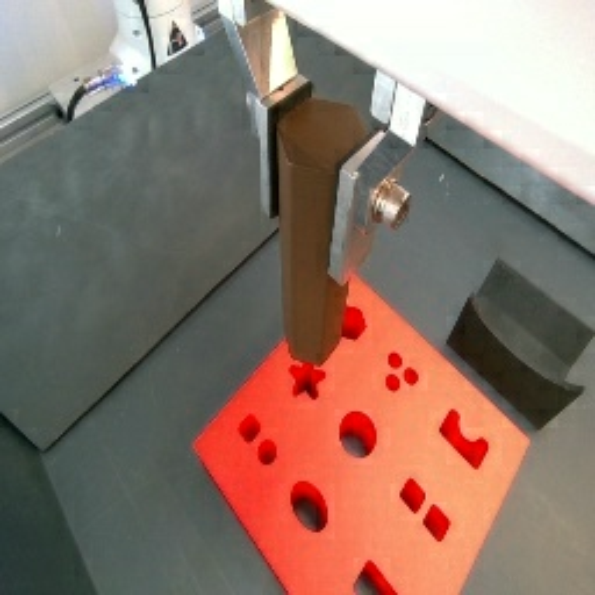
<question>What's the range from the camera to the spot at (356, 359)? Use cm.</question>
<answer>38.3</answer>
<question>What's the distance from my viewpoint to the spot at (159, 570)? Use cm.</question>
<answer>34.2</answer>
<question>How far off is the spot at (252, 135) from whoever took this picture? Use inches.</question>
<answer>19.5</answer>
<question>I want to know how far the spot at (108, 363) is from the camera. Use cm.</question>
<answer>41.3</answer>
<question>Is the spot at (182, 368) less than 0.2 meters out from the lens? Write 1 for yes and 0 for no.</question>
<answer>0</answer>
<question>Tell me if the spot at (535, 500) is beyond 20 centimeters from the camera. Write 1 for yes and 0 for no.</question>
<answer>1</answer>
